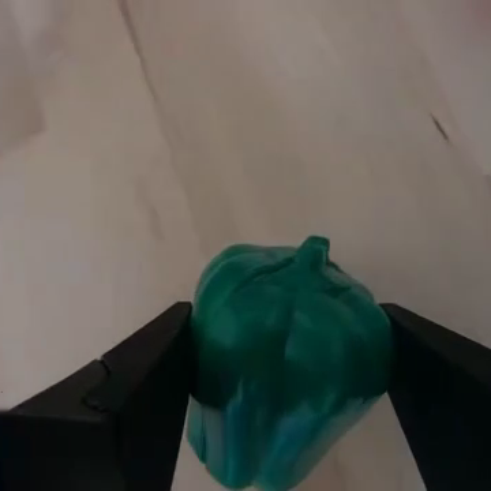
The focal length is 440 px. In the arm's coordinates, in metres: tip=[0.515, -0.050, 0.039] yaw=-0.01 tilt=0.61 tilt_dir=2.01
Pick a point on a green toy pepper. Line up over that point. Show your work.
Green toy pepper: at (292, 362)
Spot straight below the gripper: (286, 326)
Gap right in the picture: about 0.006 m
Gap up in the picture: about -0.007 m
Picture right, in the arm's axes = (cos(yaw), sin(yaw)) = (cos(-0.01), sin(-0.01)) = (1.000, -0.010)
Picture up, in the arm's axes = (-sin(yaw), cos(yaw)) = (0.010, 1.000)
Move = gap right * picture right + gap up * picture up = 0.006 * (1.000, -0.010) + (-0.007) * (0.010, 1.000) = (0.006, -0.007) m
New position = tip + move = (0.515, -0.050) + (0.006, -0.007) = (0.521, -0.057) m
Distance to move = sqrt(0.006^2 + (-0.007)^2) = 0.009 m
Lined up already (within 0.02 m)? 0.009 < 0.02, so yes
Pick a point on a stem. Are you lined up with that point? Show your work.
Stem: at (314, 251)
Spot straight below the gripper: (286, 326)
Gap right in the picture: about 0.009 m
Gap up in the picture: about 0.016 m
Picture right, in the arm's axes = (cos(yaw), sin(yaw)) = (cos(-0.01), sin(-0.01)) = (1.000, -0.010)
Picture up, in the arm's axes = (-sin(yaw), cos(yaw)) = (0.010, 1.000)
Move = gap right * picture right + gap up * picture up = 0.009 * (1.000, -0.010) + 0.016 * (0.010, 1.000) = (0.009, 0.016) m
New position = tip + move = (0.515, -0.050) + (0.009, 0.016) = (0.524, -0.034) m
Distance to move = sqrt(0.009^2 + 0.016^2) = 0.018 m
Lined up (within 0.02 m)? 0.018 < 0.02, so yes
